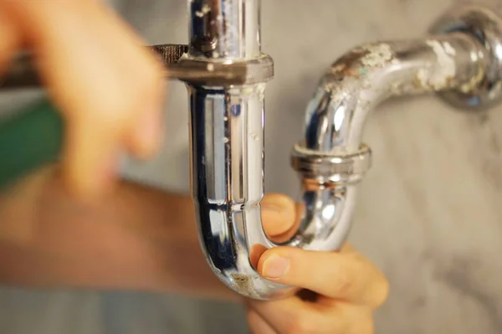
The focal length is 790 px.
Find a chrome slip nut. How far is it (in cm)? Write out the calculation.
Pixel: (331, 165)
Edge pixels: (291, 163), (371, 166)
Size in pixels = sqrt((371 - 291)^2 + (166 - 163)^2) = 80 px
Physical size: about 4.7 cm
Distance from the camera = focal length * physical size / size in pixels = 790 * 4.7 / 80 = 46.4 cm
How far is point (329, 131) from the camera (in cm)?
46.9
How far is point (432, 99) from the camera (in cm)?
54.5
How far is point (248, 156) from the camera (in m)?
0.389
